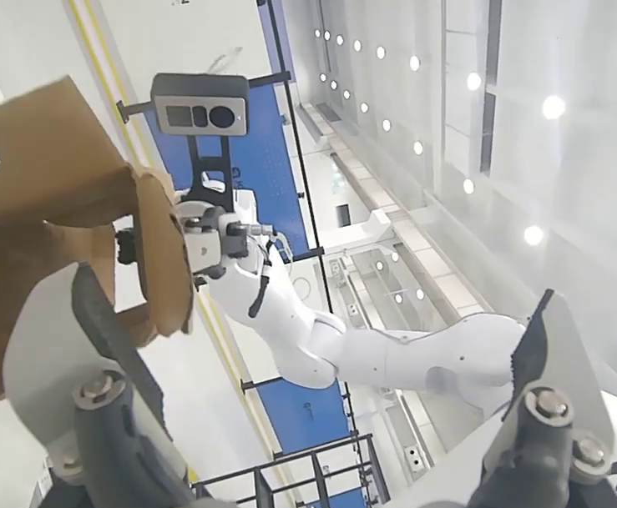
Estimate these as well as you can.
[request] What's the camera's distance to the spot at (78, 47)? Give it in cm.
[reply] It's about 245.9 centimeters away.
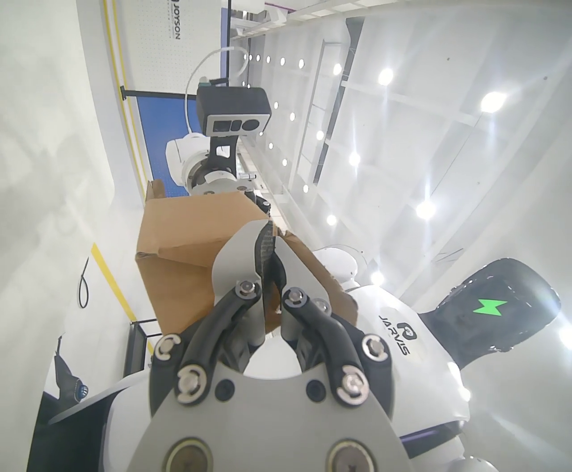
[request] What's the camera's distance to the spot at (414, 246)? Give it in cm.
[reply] It's about 434.0 centimeters away.
